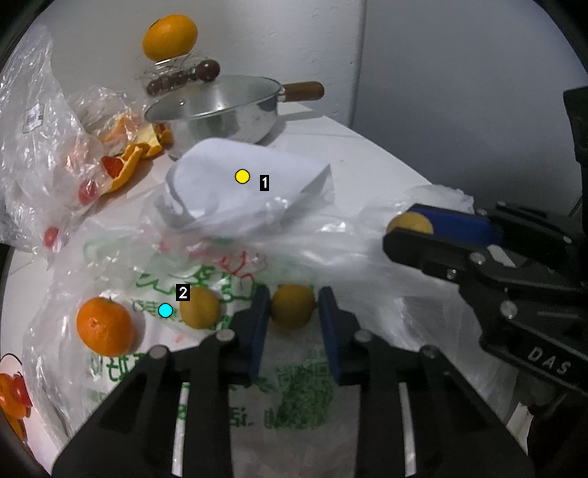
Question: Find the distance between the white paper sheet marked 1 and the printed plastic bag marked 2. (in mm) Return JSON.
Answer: {"value_mm": 100}

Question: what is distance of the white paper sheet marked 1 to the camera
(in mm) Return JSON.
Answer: {"value_mm": 106}

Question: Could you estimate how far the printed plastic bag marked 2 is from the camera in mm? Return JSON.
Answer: {"value_mm": 126}

